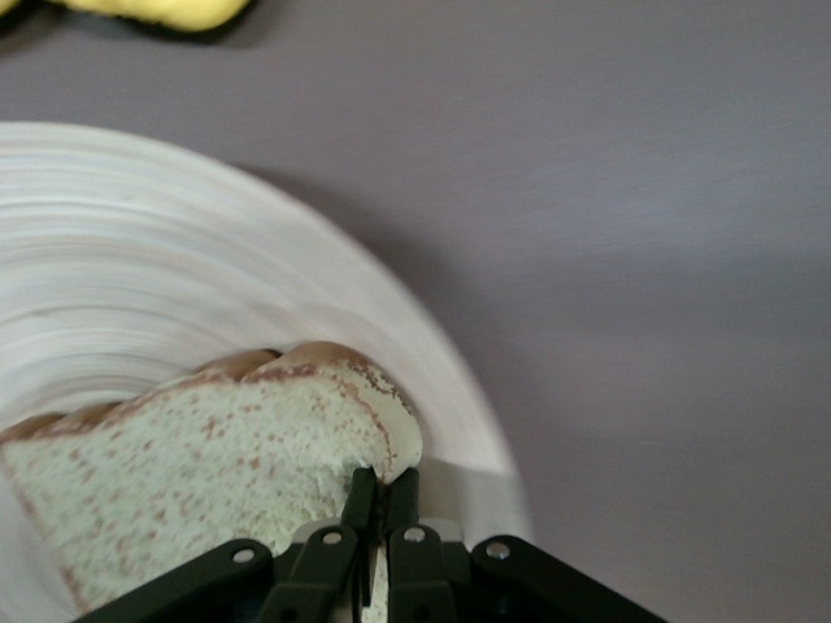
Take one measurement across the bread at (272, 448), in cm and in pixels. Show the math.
True span ≈ 12.8 cm
Edge pixels: (35, 521), (408, 407)
Apparent span = sqrt((408 - 35)^2 + (521 - 407)^2) = 390 px
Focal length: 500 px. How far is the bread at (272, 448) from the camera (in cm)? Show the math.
Distance = focal length * true span / apparent span = 500 * 12.8 / 390 = 16.4 cm
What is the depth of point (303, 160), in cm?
18.6
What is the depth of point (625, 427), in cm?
20.1
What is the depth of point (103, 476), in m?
0.165
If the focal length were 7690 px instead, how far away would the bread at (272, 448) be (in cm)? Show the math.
Distance = focal length * true span / apparent span = 7690 * 12.8 / 390 = 252.4 cm
